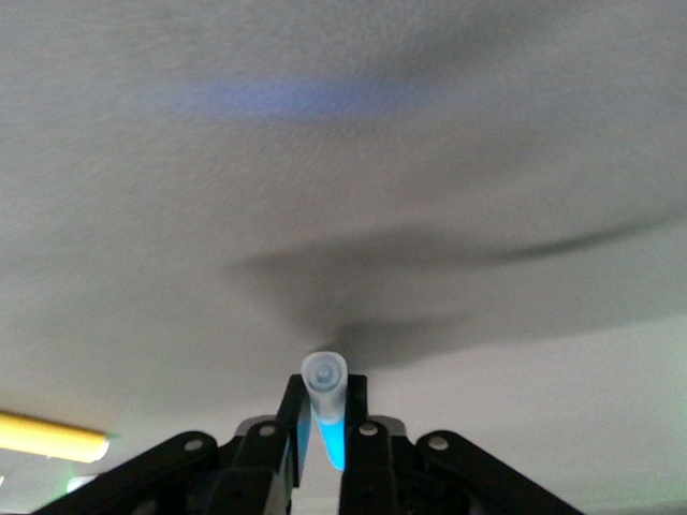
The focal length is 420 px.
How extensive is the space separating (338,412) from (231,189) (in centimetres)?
9.3

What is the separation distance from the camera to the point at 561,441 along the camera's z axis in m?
0.258

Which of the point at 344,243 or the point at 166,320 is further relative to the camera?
the point at 166,320

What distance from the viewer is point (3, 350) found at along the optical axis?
162 millimetres

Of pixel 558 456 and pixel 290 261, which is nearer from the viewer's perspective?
pixel 290 261

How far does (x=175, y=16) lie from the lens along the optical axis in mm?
65

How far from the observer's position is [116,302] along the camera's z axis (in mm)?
133

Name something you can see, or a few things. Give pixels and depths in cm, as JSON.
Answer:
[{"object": "yellow marker", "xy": [47, 436], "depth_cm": 23.9}]

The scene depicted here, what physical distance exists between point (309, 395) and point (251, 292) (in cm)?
4.3

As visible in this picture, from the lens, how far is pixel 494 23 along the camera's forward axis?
2.60 inches

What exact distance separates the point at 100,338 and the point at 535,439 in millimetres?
247

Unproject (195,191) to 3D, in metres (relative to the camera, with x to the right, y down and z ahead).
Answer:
(-0.034, -0.016, 0.095)

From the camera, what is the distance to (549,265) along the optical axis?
116 mm

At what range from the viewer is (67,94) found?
7.6 cm

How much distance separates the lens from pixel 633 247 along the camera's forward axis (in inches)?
4.32

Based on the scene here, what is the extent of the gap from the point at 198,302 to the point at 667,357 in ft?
0.589

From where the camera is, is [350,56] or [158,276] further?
[158,276]

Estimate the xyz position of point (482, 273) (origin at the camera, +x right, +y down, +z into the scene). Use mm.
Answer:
(39, 4, 119)
